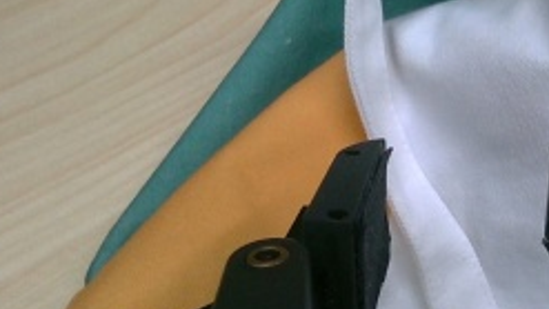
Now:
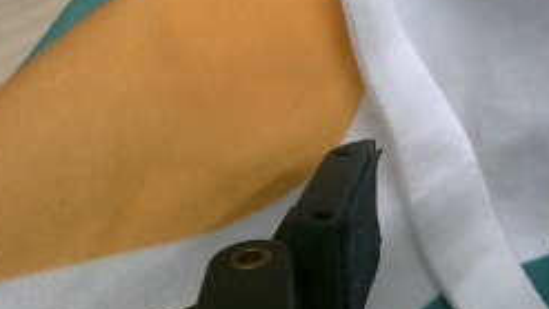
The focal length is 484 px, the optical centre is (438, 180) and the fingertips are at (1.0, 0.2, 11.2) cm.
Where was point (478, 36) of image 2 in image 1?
[473, 167]
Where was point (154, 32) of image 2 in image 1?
[240, 187]
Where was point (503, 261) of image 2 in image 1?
out of view
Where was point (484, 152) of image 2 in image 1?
[484, 254]
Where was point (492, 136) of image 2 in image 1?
[488, 242]
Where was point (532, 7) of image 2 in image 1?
[511, 149]
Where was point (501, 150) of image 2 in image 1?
[496, 252]
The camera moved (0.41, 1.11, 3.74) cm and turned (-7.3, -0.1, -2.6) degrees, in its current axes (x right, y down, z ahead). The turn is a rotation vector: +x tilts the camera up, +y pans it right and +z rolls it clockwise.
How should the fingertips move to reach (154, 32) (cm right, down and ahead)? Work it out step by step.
Match in image 1: (240, 187)
Lens distortion: small
Without the rotation = (240, 187) rotated by (7.3, 0.1, 2.6) degrees = (241, 116)
Parallax in x = 241 - 154 = 87 px
Pixels from centre = 241 - 438 = -197 px
Depth = (focal length · move right - pixels from centre · move ahead) / parallax = (484 · 0.41 - (-197) · 3.74) / 87 = (198.44 - (-736.78)) / 87 = 935.22 / 87 = 10.7 cm
Right of the camera = (x - centre x) · depth / focal length = (154 - 438) · 10.7 / 484 = -6.3 cm
Down from the camera = (y - centre y) · depth / focal length = (32 - 180) · 10.7 / 484 = -3.3 cm
From the fingertips = (right, down, depth) - fingertips = (-6.3, -3.3, 10.7) - (1.0, 0.2, 11.2) = (-7.3, -3.5, -0.5) cm
Between the fingers? no
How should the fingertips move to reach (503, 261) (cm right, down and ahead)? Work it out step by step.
Match in image 1: out of view, so can't triangulate
Depth by eye ≈ 13.5 cm
Right of the camera = (x - centre x) · depth / focal length = (503 - 438) · 13.5 / 484 = 1.8 cm
Down from the camera = (y - centre y) · depth / focal length = (261 - 180) · 13.5 / 484 = 2.3 cm
From the fingertips = (right, down, depth) - fingertips = (1.8, 2.3, 13.5) - (1.0, 0.2, 11.2) = (0.8, 2.1, 2.3) cm
Between the fingers? no
